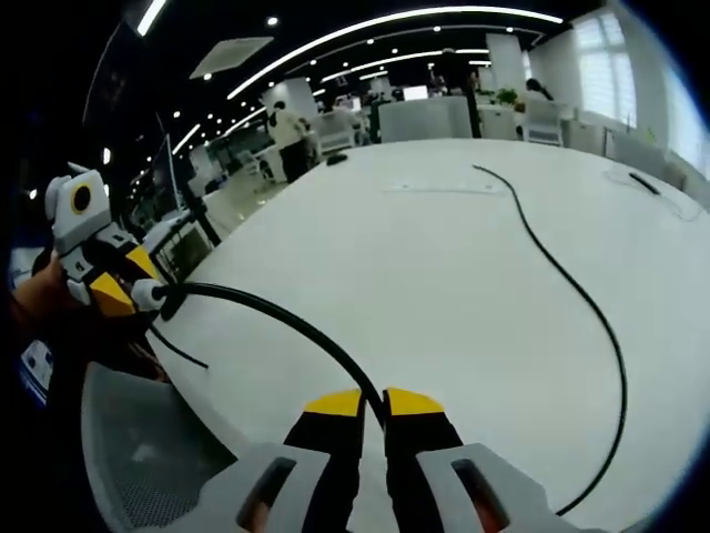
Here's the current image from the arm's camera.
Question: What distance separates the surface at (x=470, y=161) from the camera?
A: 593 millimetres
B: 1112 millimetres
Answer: A

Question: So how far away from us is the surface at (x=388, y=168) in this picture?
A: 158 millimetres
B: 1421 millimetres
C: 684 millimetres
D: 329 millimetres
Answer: C

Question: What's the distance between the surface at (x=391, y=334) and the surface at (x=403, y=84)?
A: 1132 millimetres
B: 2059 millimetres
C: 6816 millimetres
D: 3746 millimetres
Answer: D

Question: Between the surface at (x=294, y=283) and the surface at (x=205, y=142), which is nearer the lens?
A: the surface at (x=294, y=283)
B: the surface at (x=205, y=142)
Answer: A

